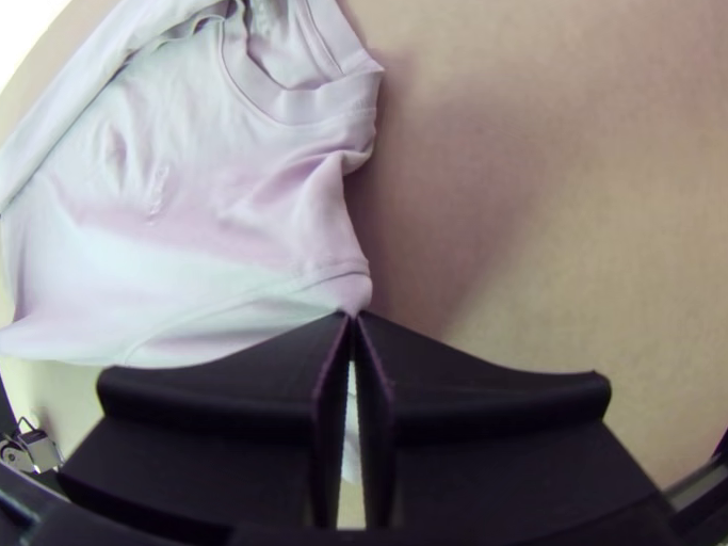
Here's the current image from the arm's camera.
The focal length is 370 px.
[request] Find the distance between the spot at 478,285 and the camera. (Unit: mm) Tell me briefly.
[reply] The camera is separated from the spot at 478,285 by 181 mm.
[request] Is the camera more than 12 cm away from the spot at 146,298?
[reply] Yes.
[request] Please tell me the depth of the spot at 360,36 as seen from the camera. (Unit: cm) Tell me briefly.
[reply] The spot at 360,36 appears at a camera distance of 17.8 cm.
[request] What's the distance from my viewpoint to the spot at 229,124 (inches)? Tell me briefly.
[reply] Seen from the camera, the spot at 229,124 lies at a depth of 7.6 in.
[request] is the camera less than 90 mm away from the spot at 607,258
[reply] No.
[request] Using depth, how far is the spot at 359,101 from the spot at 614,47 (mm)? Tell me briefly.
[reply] Taking depth into account, the spot at 359,101 and the spot at 614,47 are 150 mm apart.
